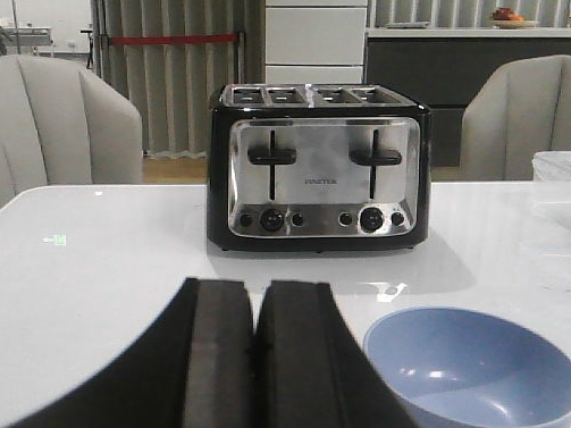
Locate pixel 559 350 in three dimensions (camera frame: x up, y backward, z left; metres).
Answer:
(-0.091, -0.389, -0.182)

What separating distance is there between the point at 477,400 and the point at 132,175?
138.7 cm

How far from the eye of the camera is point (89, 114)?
1.572m

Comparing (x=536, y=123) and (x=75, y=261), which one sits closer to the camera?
(x=75, y=261)

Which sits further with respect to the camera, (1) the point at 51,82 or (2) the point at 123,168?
(2) the point at 123,168

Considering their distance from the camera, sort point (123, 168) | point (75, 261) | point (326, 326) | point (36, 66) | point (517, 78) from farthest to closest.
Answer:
point (517, 78) > point (123, 168) > point (36, 66) > point (75, 261) > point (326, 326)

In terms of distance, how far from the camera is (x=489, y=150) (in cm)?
173.5

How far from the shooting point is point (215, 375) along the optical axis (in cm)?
8.6

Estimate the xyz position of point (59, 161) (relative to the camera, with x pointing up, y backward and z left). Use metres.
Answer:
(0.146, -1.532, 0.633)

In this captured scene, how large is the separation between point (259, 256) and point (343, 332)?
0.564 m

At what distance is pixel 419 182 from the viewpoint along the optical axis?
2.120 ft

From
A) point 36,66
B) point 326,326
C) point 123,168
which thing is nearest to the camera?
point 326,326

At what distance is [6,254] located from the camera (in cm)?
64.7

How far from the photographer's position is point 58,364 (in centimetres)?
44.9

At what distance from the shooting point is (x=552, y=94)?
1.729 metres

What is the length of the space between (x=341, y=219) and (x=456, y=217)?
23.6cm

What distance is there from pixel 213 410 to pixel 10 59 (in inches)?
62.69

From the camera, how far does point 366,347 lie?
0.391m

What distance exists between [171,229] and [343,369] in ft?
2.194

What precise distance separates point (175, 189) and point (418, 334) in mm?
564

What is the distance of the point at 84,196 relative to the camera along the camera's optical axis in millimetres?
859

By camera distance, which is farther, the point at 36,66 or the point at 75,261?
the point at 36,66

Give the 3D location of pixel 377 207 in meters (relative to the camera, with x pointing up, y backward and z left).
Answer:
(0.008, -0.653, -0.107)
